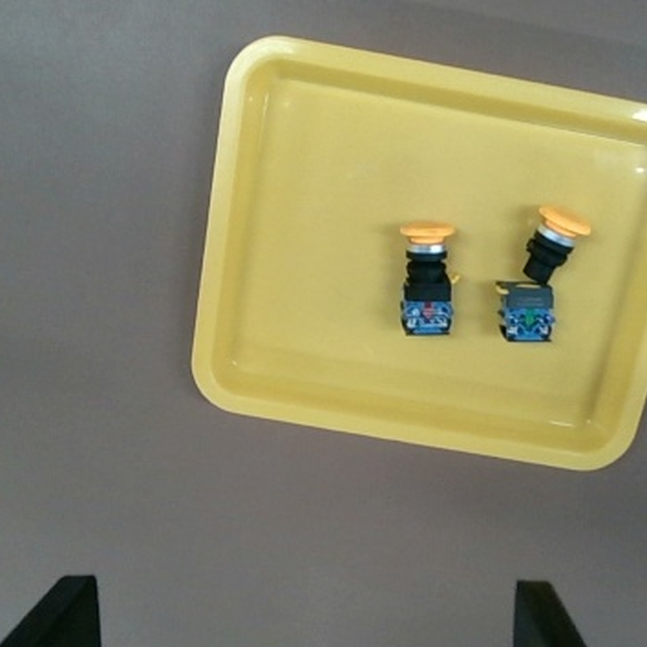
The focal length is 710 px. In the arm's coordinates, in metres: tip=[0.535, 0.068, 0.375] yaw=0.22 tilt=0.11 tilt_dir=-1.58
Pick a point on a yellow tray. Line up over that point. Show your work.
Yellow tray: pixel (304, 229)
Spot straight below the gripper: (353, 309)
Offset right in the image ≈ -0.036 m
Offset up in the image ≈ 0.060 m
Image right, in the arm's axes = (cos(yaw), sin(yaw)) = (cos(0.22), sin(0.22)) = (0.976, 0.218)
Image up, in the arm's axes = (-sin(yaw), cos(yaw)) = (-0.218, 0.976)
Move = offset right · image right + offset up · image up = -0.036 · (0.976, 0.218) + 0.060 · (-0.218, 0.976) = (-0.048, 0.051) m
Goal = tip + move = (0.535, 0.068) + (-0.048, 0.051) = (0.487, 0.119) m
Length of the move = √((-0.048)² + 0.051²) = 0.070 m
Lined up before moving (within 0.02 m)? 0.070 ≥ 0.02, so no
